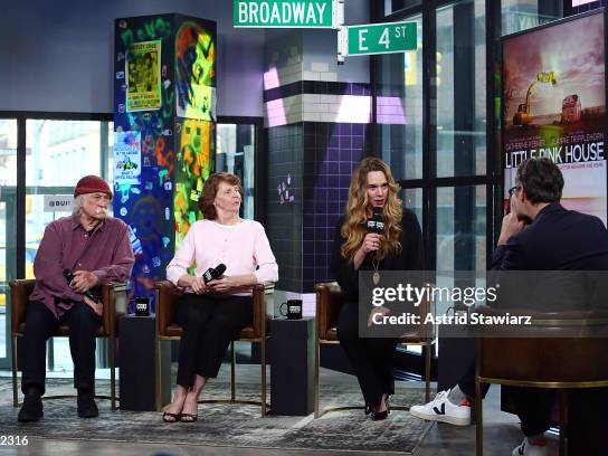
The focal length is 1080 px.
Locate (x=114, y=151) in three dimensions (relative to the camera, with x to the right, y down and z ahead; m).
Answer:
(-1.45, -0.59, 8.28)

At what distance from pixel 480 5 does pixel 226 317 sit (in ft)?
9.54

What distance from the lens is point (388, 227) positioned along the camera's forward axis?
5.71 m

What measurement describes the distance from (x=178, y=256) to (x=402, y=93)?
284 cm

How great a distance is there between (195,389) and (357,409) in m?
0.97

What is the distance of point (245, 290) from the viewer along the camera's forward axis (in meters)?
5.92

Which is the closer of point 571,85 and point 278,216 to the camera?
point 571,85

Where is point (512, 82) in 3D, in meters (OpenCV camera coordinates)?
(1.13, -0.79, 5.91)

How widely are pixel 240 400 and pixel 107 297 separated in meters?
1.01

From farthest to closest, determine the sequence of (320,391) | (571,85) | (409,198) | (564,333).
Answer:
1. (409,198)
2. (320,391)
3. (571,85)
4. (564,333)

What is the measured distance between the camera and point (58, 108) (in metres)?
8.43

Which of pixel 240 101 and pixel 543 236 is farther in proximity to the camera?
pixel 240 101

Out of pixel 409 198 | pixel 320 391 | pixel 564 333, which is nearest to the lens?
pixel 564 333

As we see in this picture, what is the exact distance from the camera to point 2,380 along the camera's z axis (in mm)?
7164

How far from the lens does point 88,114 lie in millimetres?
8490

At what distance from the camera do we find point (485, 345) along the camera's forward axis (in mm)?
4157

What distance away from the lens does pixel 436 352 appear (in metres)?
7.62

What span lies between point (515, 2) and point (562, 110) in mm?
1548

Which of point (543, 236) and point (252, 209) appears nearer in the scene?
point (543, 236)

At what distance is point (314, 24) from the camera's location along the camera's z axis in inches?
243

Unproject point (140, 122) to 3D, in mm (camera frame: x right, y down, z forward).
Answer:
(-1236, -798, 8180)

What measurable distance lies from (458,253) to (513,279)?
3.28m

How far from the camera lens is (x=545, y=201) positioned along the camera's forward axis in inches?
172
